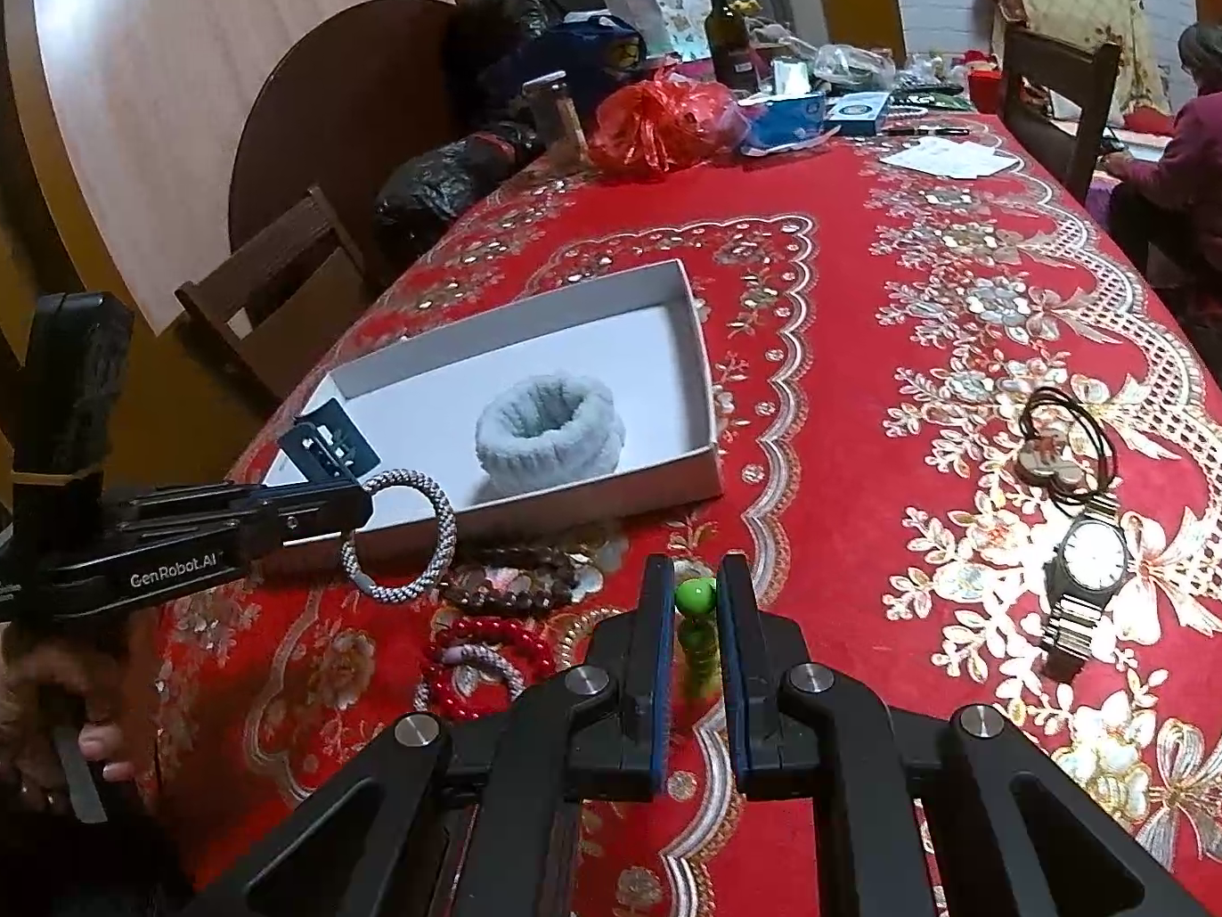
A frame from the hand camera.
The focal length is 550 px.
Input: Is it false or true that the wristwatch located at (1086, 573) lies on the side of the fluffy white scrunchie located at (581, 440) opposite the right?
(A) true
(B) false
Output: B
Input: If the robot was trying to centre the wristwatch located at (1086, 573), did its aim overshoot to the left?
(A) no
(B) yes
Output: B
